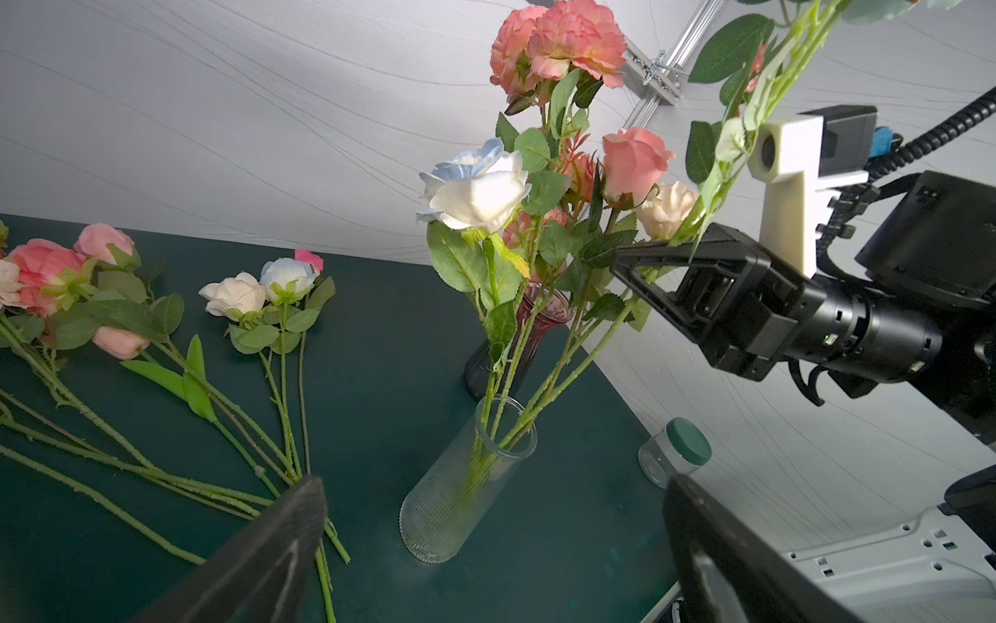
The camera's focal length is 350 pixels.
Q1. How far apart are the jaw tips and the stem at (105, 502)? Answer in millimetres. A rough figure will do. Say it as you would aloud.
A1. four hundred nineteen millimetres

